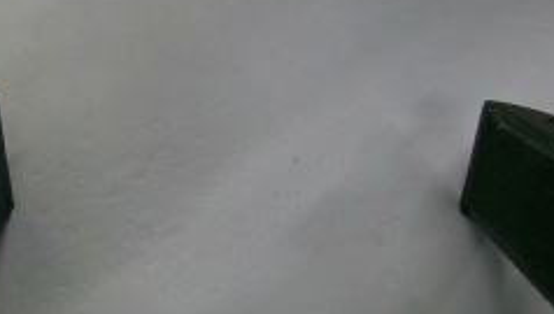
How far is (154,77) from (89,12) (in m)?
0.023

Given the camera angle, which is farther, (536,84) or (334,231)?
(536,84)

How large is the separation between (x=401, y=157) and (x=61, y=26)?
0.079 m

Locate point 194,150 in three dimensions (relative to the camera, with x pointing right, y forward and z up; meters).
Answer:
(-0.017, 0.102, 0.001)

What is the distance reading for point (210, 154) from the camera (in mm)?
102

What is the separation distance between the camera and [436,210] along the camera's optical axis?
4.13 inches

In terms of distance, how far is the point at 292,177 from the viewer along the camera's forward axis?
0.103 m

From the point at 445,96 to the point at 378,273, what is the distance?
43 mm

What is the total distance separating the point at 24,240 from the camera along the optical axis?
90mm

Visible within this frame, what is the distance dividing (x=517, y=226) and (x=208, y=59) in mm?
66

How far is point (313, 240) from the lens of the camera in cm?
9.9

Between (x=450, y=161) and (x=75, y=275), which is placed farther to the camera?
(x=450, y=161)

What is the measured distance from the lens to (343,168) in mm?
105

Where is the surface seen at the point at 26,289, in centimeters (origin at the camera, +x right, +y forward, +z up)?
(-4.5, 8.7, -2.4)

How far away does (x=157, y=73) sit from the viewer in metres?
0.107

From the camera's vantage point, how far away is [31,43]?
0.345 ft

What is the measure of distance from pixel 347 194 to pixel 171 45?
1.96 inches

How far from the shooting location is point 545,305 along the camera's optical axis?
0.332 feet

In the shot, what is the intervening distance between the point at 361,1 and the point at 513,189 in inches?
2.34

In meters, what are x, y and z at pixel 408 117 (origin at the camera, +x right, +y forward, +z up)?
(0.027, 0.112, 0.009)
